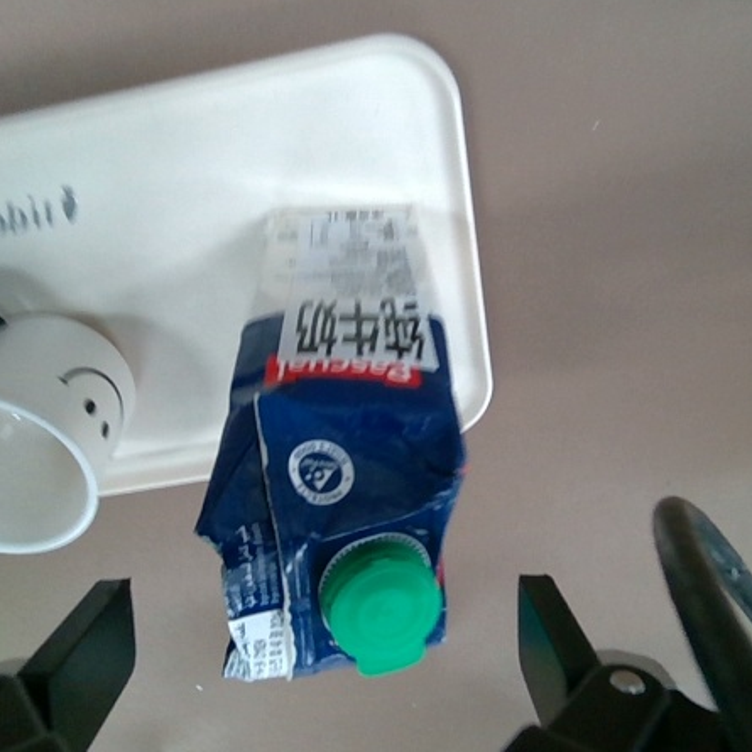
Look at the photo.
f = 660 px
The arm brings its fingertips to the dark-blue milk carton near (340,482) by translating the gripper 0.4 cm right, 2.5 cm up and 0.8 cm forward.
